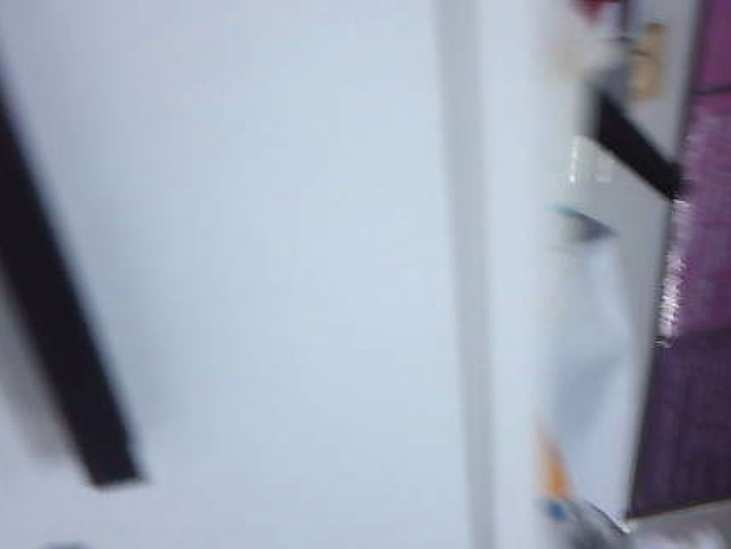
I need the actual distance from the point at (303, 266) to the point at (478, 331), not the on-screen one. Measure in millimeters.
About 51 millimeters
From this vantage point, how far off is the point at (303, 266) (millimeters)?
About 179 millimeters
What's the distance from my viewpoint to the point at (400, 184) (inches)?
About 6.7 inches
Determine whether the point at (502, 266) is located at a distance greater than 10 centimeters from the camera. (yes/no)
Yes
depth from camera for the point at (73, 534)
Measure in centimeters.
About 21.4 centimeters
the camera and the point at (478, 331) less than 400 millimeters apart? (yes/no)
Yes
